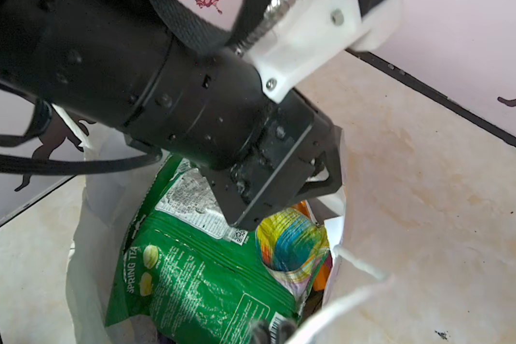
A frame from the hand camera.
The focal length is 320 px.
fingers to the green packet forward along the tool axis (cm) = 9.6
required lateral move for the green packet = left
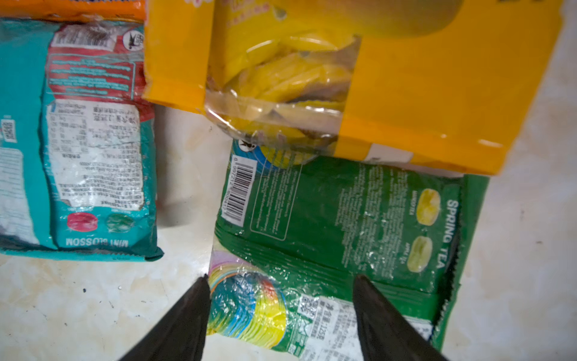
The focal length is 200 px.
fingers to the green packet seen at (319,220) forward along the tool axis (cm) = 2.3
required lateral move for the green packet seen at (319,220) = right
